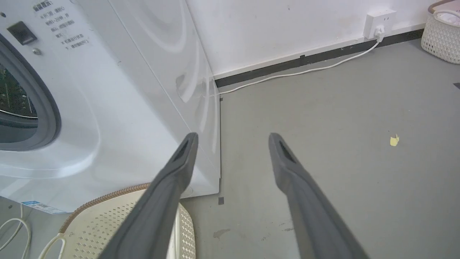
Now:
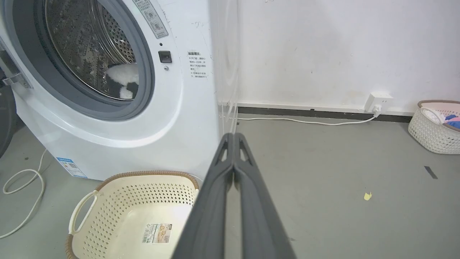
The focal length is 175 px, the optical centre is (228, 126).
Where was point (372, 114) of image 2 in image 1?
[375, 40]
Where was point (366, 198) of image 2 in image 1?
[392, 143]
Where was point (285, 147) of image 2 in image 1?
[280, 111]
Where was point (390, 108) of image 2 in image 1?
[395, 25]
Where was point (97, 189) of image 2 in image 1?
[61, 231]
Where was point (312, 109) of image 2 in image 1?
[302, 56]
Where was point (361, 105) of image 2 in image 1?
[359, 32]
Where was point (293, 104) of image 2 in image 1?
[277, 56]
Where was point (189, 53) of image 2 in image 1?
[35, 8]
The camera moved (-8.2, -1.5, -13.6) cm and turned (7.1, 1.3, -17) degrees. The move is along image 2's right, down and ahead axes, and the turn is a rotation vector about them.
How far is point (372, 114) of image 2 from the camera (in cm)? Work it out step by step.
In image 1: (375, 40)
Lens distortion: too large to triangulate
Depth by eye ≈ 88.1 cm
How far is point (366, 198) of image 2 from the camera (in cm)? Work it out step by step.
In image 1: (392, 143)
Lens distortion: too large to triangulate
Depth by eye ≈ 60.2 cm
